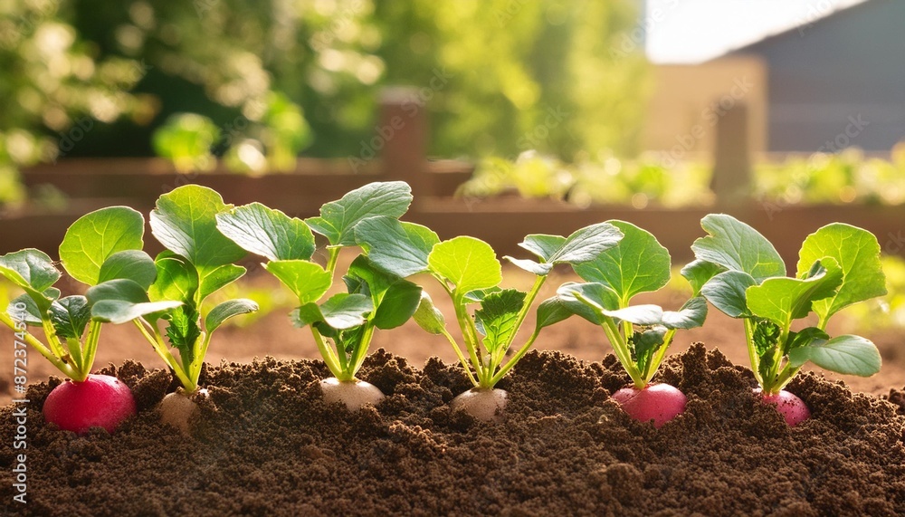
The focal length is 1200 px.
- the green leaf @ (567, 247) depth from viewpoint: 0.414 metres
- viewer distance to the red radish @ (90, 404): 0.425 metres
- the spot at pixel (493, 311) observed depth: 0.420 metres
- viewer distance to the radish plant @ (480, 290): 0.429 metres
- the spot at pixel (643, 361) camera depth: 0.435 metres
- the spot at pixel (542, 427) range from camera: 0.414 metres
